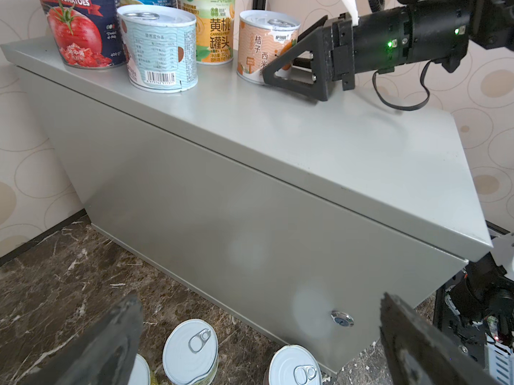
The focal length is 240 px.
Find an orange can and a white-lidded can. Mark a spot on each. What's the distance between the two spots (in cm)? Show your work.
Orange can: at (268, 32), depth ≈ 27.8 cm
White-lidded can: at (191, 349), depth ≈ 34.3 cm
Gap across the image ≈ 39.8 cm
Depth gap = 34.3 − 27.8 = 6.5 cm
Total distance = √(gap across the image² + depth gap²) = √(39.8² + 6.5²) = 40.3 cm
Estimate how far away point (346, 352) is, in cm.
32.5
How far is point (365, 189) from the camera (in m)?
0.186
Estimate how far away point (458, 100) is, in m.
0.601
